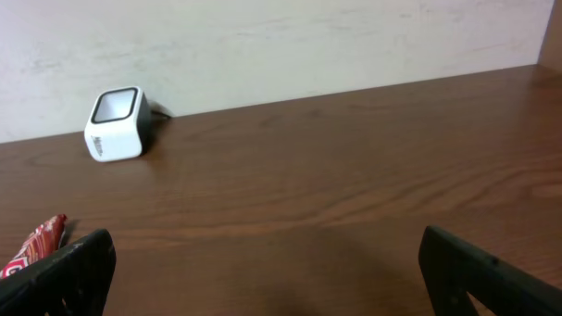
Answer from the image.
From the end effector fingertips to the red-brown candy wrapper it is 33.8 cm.
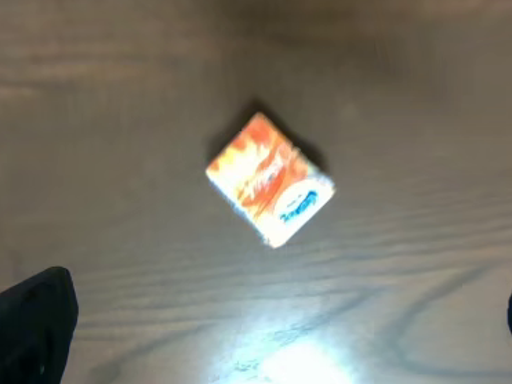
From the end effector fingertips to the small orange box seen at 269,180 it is 19.4 cm.
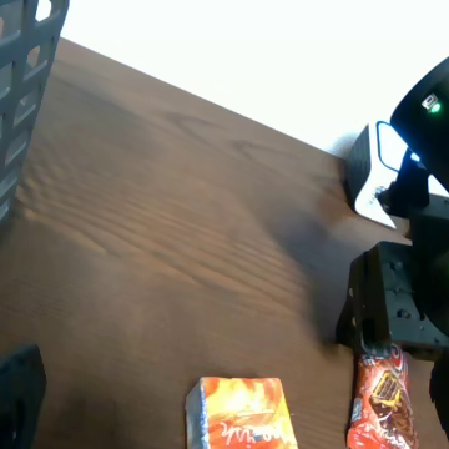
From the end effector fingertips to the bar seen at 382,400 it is 22.7 cm.
